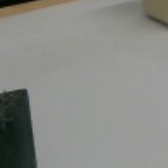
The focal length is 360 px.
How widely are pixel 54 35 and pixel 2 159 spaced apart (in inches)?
13.32

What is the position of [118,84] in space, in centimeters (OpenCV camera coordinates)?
(3.0, 0.0, 30.7)

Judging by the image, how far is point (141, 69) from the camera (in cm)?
32.6

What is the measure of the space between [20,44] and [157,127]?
7.88 inches

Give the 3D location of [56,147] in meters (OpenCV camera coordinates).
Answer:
(-0.017, 0.042, 0.243)

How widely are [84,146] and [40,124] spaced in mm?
42

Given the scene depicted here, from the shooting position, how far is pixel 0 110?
3.32 inches

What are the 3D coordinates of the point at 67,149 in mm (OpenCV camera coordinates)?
(-9, 43, 240)

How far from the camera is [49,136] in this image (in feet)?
0.838

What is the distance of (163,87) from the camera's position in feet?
0.963

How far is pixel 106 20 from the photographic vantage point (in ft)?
1.448

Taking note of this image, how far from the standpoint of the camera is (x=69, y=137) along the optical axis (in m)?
0.250

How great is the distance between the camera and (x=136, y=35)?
1.294ft

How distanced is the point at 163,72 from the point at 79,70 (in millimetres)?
77

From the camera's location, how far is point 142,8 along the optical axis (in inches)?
18.41

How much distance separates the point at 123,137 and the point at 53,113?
0.062 metres

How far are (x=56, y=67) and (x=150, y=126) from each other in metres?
0.125

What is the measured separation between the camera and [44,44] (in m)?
0.390
